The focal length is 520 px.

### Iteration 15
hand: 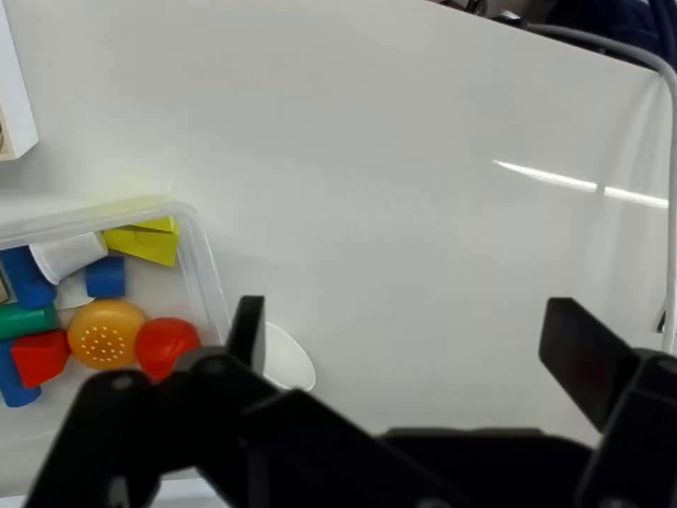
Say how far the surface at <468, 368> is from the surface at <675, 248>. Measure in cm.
around 24.5 cm
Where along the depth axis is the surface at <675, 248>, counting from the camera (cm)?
around 55.9 cm

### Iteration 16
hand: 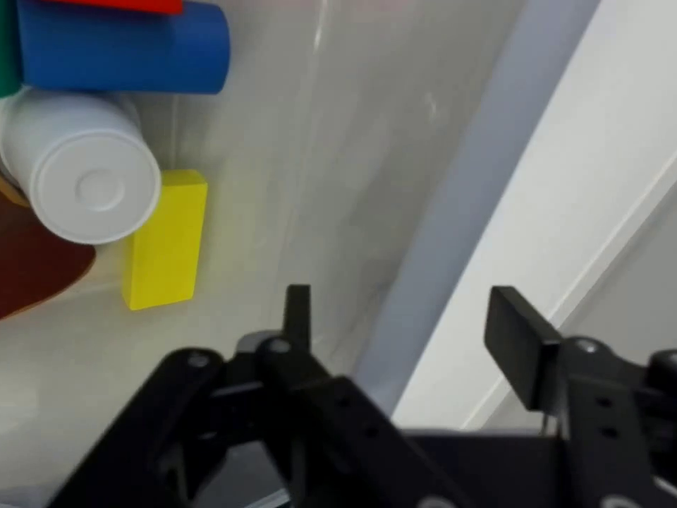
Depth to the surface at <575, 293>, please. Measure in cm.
around 29.3 cm
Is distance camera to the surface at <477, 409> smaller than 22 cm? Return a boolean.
false
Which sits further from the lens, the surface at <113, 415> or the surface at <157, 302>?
the surface at <113, 415>

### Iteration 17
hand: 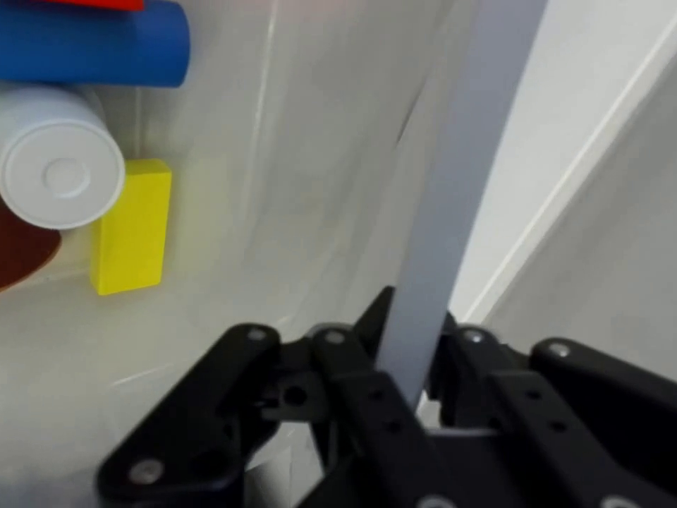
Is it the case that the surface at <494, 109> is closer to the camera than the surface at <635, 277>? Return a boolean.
true
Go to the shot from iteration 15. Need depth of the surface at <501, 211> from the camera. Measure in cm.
around 52.0 cm
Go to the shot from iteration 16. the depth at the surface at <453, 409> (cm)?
around 32.0 cm
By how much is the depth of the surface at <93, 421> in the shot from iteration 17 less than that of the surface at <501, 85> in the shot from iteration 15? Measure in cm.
17.5 cm
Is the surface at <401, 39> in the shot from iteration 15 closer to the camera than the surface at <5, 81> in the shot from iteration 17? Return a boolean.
false
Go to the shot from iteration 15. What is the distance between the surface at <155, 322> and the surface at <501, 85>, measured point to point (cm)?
around 37.1 cm
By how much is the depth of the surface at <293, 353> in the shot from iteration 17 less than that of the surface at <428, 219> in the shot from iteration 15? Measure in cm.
38.5 cm
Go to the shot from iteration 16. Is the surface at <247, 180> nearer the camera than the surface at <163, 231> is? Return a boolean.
false
